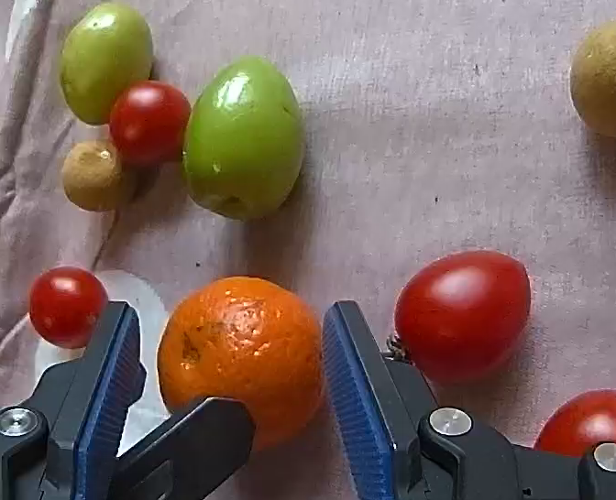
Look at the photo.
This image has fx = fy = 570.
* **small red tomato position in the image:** (x=68, y=306)
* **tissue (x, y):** not visible
